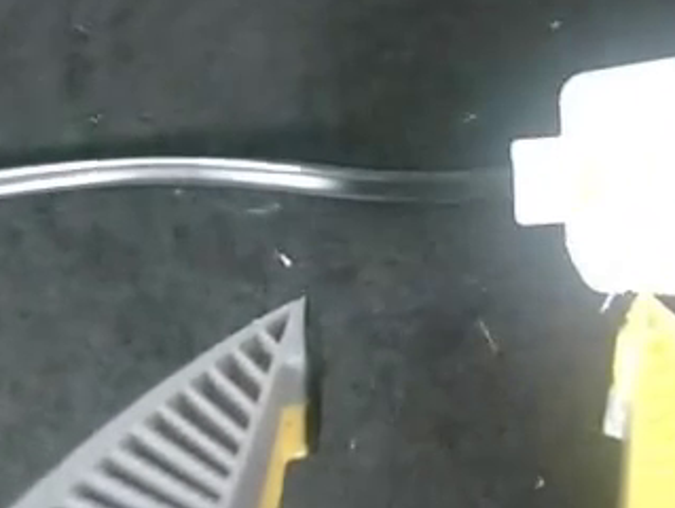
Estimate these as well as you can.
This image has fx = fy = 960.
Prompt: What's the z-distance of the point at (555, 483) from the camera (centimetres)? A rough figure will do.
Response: Its depth is about 16 cm.

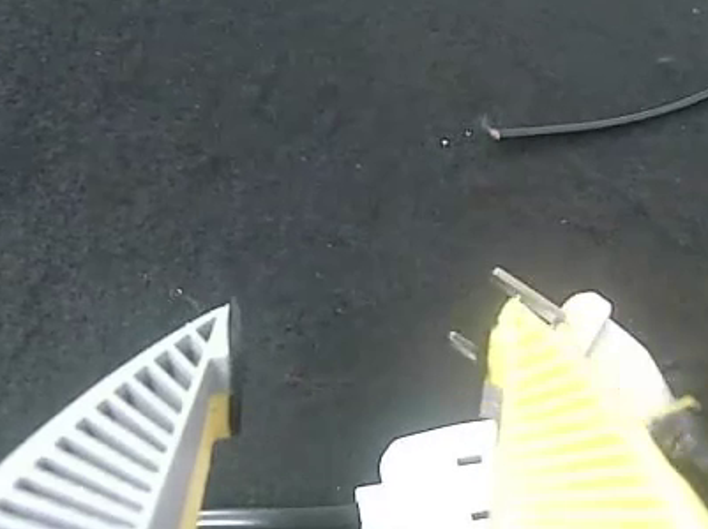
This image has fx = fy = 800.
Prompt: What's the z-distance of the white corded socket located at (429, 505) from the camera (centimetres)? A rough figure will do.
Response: Its depth is about 19 cm.

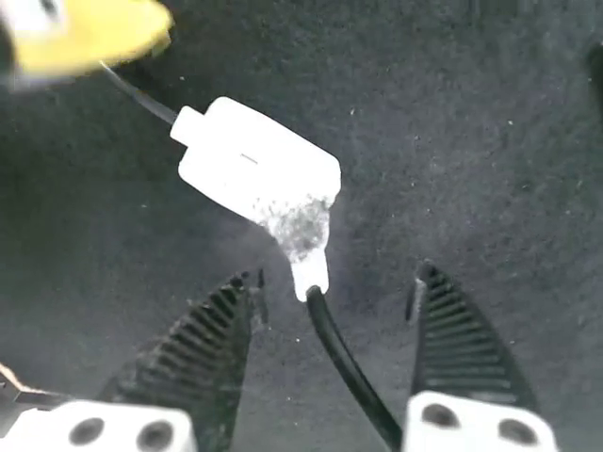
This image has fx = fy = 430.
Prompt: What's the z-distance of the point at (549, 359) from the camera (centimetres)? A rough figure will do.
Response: Its depth is about 20 cm.

